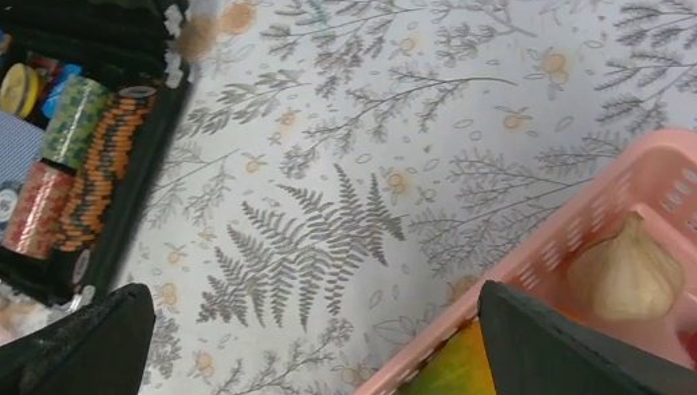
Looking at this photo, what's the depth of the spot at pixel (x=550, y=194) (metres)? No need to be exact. Depth: 0.34 metres.
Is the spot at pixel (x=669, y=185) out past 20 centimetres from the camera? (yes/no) Yes
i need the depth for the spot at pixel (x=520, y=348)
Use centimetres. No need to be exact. Maybe 12 centimetres.
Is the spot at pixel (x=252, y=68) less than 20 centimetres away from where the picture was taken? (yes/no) No
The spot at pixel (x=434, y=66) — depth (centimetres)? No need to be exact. The camera is 38 centimetres from the spot at pixel (x=434, y=66).
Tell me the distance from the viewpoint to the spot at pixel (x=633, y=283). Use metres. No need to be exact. Looks like 0.27 metres.
